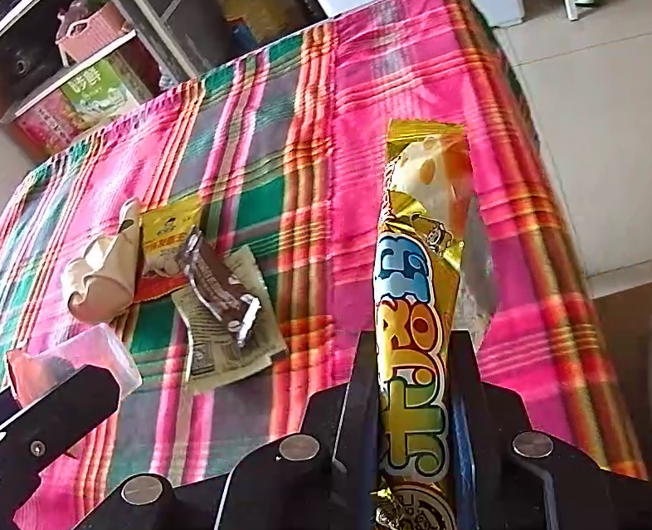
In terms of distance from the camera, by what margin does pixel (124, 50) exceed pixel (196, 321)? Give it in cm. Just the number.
108.9

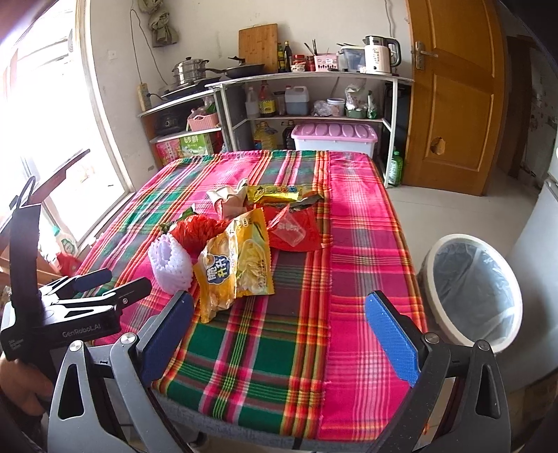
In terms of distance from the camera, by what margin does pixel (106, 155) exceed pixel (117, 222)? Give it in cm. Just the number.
71.0

